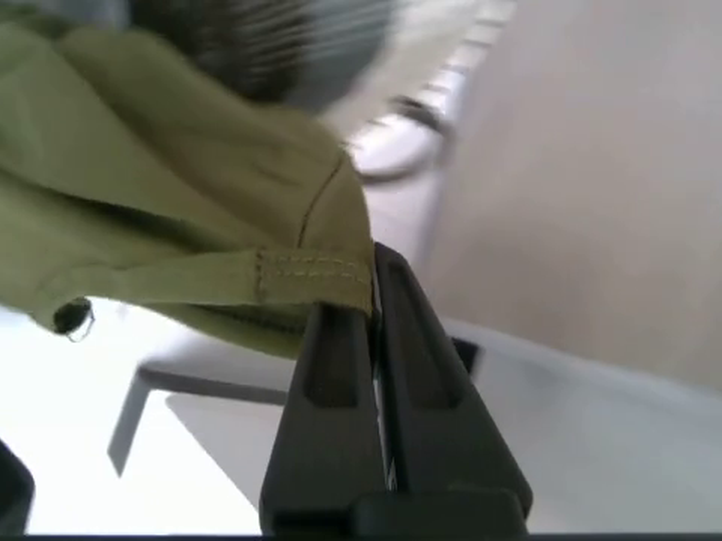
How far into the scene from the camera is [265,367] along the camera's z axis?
36.28 inches

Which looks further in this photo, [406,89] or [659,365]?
[659,365]

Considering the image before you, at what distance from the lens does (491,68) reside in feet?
3.542

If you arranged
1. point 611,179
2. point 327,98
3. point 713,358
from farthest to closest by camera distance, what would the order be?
point 611,179, point 713,358, point 327,98

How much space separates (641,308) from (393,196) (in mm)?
499

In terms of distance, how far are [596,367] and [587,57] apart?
585 mm

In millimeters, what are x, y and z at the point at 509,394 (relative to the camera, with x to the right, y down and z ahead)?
(324, 274, 1097)

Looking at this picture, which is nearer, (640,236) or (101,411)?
(101,411)

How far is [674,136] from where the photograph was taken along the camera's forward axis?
852mm

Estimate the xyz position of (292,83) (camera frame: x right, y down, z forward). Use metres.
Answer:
(-0.097, -0.262, 0.673)

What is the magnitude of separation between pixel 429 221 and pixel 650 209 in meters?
0.426

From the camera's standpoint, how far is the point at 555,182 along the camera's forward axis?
37.78 inches

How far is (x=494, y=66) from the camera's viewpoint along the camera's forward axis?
1079 millimetres

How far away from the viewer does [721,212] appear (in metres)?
0.796

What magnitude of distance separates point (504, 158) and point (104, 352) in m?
0.840

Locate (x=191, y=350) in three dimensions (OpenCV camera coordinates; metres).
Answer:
(-0.294, 0.139, 0.820)

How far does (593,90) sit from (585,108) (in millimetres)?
35

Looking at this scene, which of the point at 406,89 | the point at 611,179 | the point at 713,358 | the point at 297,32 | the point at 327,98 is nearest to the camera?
the point at 406,89

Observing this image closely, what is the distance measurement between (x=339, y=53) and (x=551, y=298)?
0.592 m

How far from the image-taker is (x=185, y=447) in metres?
0.639

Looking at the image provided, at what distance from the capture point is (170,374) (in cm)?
80.3

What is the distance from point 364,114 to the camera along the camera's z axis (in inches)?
17.73
